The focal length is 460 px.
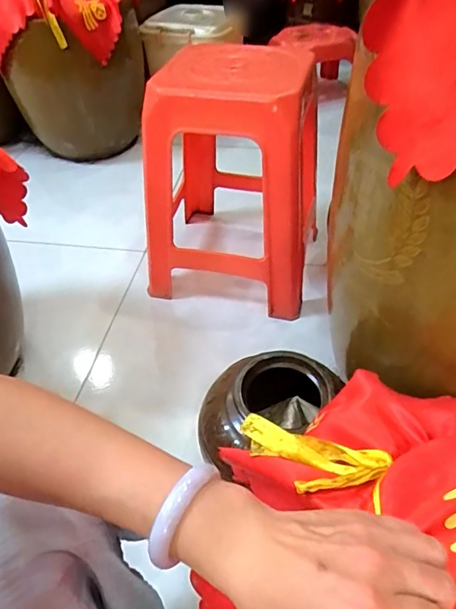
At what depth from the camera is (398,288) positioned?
44.9cm

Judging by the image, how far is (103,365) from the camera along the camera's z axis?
36.54 inches

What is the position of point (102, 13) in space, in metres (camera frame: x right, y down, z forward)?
(-0.325, -0.751, 1.186)

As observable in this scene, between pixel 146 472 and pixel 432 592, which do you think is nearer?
pixel 432 592

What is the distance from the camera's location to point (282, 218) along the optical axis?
855mm

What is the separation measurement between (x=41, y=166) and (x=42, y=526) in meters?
1.310

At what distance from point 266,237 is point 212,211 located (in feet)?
1.292

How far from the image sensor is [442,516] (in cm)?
29.0

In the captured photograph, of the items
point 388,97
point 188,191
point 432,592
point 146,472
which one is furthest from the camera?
point 188,191

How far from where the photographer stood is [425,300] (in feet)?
1.410

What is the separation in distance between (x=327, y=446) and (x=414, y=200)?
0.216m

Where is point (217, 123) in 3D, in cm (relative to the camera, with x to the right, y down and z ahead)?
(-1.9, -30.9, 78.2)

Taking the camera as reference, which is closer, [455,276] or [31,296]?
[455,276]

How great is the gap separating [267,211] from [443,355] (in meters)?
0.478

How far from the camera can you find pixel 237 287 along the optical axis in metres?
1.061

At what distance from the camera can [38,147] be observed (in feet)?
4.881

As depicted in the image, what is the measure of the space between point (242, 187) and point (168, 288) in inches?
14.00

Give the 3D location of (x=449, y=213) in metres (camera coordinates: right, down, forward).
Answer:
(0.175, -0.072, 0.364)

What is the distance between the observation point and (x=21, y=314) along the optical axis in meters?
0.954

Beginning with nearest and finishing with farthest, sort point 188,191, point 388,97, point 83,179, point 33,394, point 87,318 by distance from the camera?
point 33,394, point 388,97, point 87,318, point 188,191, point 83,179

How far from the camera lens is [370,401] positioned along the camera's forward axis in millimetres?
399

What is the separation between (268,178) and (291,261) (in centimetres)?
19.0

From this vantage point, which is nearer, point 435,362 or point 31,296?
point 435,362
